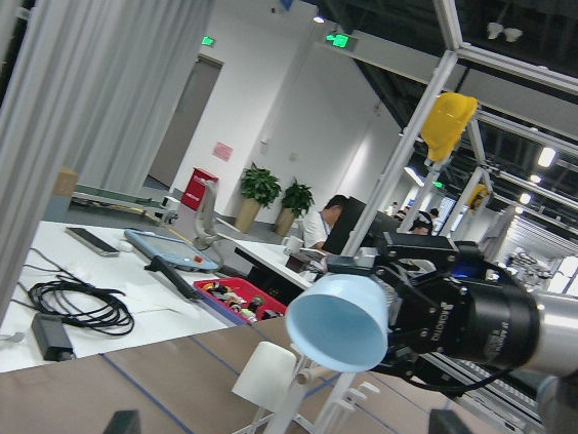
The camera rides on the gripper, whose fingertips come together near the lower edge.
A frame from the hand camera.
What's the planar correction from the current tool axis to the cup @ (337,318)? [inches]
2.5 inches to the right / 1.4 inches down
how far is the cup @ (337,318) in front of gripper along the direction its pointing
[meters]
Around 0.268 meters
